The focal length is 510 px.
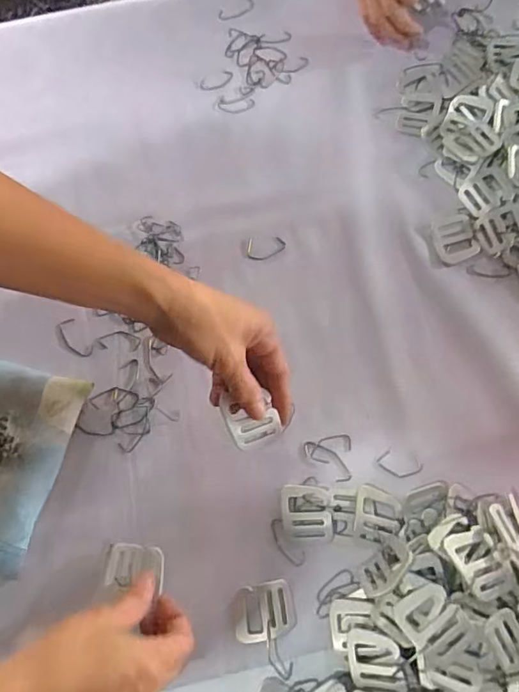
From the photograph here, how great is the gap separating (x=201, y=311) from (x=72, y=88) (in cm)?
36.8

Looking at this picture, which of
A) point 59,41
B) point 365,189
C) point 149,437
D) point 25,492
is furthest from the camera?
point 59,41

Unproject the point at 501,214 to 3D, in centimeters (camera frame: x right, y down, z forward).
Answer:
(23.2, -12.6, 48.4)

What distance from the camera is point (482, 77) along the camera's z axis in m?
0.527

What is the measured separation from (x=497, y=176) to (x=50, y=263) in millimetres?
425

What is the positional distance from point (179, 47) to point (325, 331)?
0.361 meters

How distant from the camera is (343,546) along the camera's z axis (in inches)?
15.92

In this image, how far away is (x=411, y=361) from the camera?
0.453 metres

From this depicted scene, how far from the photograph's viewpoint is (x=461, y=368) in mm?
452

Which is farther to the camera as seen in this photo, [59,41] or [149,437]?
[59,41]

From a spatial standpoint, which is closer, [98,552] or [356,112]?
[98,552]

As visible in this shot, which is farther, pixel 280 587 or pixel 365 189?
pixel 365 189

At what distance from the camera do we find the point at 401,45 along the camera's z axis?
56.1cm

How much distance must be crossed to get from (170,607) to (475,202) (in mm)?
450

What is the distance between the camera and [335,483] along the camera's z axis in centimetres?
41.7

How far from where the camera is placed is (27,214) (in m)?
0.285

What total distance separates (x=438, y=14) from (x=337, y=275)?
35.1 centimetres

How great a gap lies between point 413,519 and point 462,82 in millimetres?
447

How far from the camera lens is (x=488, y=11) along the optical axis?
577 mm

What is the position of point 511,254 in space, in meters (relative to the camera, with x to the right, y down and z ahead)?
(0.237, -0.086, 0.477)

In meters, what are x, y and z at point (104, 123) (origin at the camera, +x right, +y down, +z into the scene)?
(-0.162, -0.232, 0.527)

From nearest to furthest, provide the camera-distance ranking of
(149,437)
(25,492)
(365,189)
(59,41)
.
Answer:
(25,492) → (149,437) → (365,189) → (59,41)

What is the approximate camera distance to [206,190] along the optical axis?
1.652 feet
